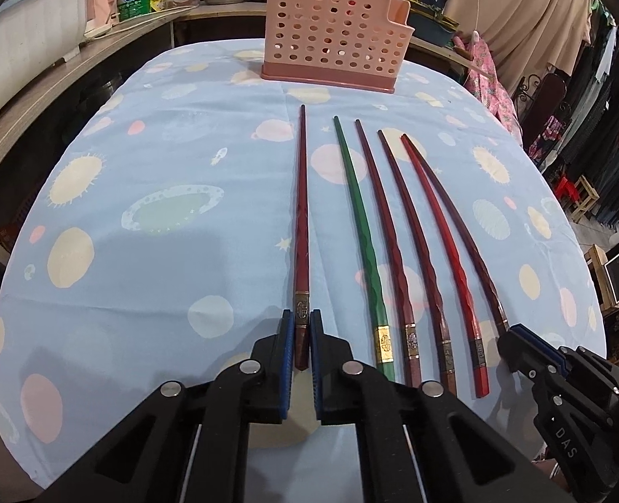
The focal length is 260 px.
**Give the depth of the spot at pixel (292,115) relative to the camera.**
approx. 22.5 cm

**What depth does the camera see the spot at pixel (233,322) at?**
approx. 12.6 cm

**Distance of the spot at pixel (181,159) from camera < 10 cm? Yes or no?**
no

